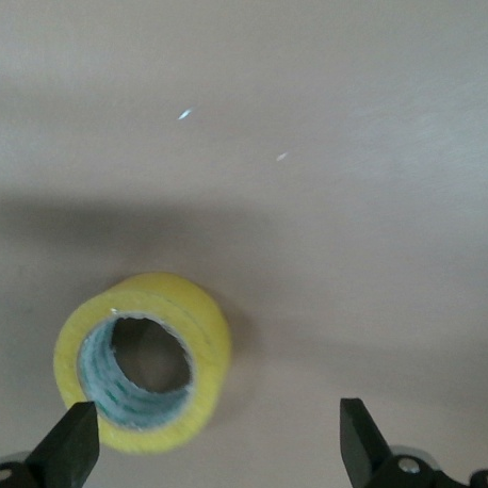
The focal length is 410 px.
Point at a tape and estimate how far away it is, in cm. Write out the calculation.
Pixel: (141, 420)
Edge pixels: (89, 300), (206, 421)
Span in pixels = √((206 − 89)² + (421 − 300)²) = 168 px
Physical span ≈ 9.5 cm
Depth = focal length × physical span / span in pixels = 410 × 9.5 / 168 = 23.2 cm
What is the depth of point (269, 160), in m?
0.26
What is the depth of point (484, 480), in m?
0.10
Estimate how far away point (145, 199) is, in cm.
27.3
